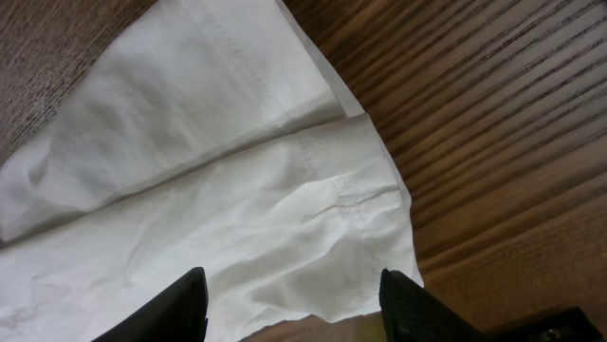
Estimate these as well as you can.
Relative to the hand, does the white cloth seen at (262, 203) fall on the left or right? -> Left, I think.
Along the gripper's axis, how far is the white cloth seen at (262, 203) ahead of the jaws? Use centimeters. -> 5.8 centimetres in the pointing direction.
